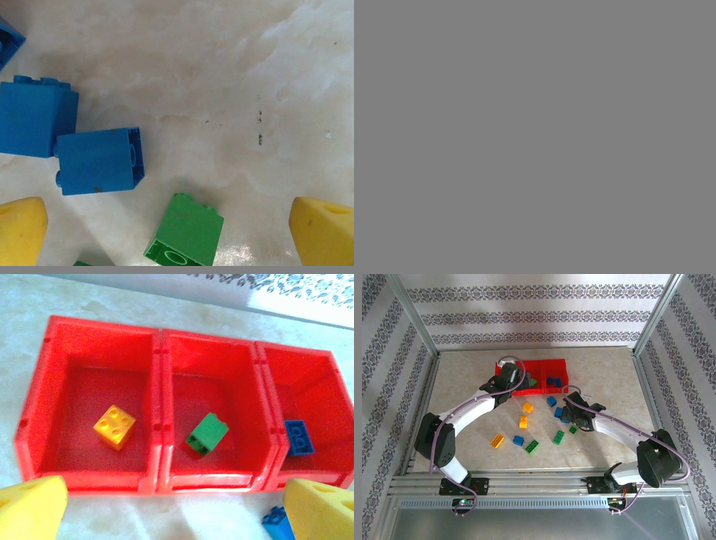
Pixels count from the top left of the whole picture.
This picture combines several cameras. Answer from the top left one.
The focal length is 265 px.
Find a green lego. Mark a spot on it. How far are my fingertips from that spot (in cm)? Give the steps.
Where the fingertips would meet: at (168, 210), depth ≈ 9.3 cm
Green lego: at (185, 232), depth ≈ 13.7 cm
Ahead = object depth - fingertip depth = 13.7 - 9.3 = 4.4 cm
Right of the fingertips ≈ 0.9 cm
Down from the fingertips ≈ 2.8 cm
Distance = √(ahead² + right² + down²) = √(4.4² + 0.9² + 2.8²) = 5.3 cm
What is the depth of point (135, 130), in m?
0.155
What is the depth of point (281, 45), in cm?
16.0
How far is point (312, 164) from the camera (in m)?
0.156
